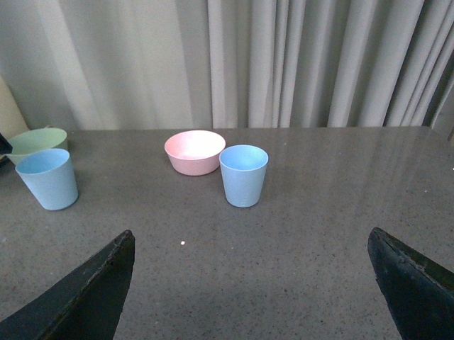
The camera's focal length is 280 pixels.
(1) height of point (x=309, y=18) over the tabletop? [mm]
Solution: roughly 247 mm
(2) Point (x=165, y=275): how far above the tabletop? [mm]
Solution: roughly 0 mm
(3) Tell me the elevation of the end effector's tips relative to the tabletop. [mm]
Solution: roughly 231 mm
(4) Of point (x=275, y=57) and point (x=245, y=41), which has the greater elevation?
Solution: point (x=245, y=41)
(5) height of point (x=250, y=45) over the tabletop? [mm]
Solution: roughly 196 mm
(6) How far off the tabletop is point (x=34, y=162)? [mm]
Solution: roughly 69 mm
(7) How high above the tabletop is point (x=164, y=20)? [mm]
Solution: roughly 248 mm
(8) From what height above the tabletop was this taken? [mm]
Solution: roughly 306 mm
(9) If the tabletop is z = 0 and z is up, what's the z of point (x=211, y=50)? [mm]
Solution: roughly 189 mm
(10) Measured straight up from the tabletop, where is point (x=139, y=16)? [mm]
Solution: roughly 255 mm
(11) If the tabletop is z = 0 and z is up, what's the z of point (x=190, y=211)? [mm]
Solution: roughly 0 mm
